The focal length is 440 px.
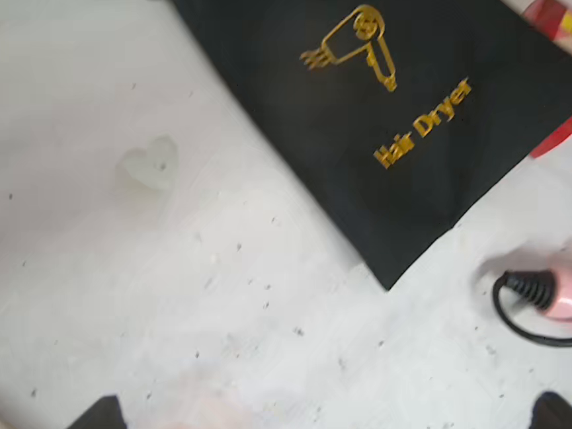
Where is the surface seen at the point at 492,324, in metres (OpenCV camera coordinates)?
(0.138, 0.068, 0.290)

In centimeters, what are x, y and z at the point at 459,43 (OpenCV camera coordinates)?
(12.5, -11.5, 29.9)

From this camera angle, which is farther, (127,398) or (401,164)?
(401,164)

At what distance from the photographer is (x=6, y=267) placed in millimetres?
262

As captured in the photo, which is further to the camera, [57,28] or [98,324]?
[57,28]

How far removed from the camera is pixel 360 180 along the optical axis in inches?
11.61

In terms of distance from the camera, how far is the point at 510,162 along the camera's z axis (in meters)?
0.277

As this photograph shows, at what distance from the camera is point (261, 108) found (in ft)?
0.986

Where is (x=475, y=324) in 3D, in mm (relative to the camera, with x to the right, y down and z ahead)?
(126, 67, 288)

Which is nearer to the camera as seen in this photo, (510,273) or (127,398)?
(127,398)

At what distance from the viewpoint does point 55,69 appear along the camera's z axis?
29.5 cm

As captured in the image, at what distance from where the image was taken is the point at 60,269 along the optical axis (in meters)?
0.264

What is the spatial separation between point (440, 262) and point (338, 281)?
0.073 m

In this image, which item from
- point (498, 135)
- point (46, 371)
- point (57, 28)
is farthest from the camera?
point (57, 28)

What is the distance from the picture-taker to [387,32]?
319 millimetres

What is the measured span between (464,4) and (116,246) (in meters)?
0.284

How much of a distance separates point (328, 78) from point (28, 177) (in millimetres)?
196

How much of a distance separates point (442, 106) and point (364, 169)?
6.9cm

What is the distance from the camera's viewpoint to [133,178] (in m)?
0.283

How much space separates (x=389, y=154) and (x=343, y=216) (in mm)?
54

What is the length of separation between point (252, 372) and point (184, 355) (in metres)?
0.038

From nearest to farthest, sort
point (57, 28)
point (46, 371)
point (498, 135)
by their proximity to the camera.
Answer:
1. point (46, 371)
2. point (498, 135)
3. point (57, 28)

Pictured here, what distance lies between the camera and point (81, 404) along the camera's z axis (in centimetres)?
24.9
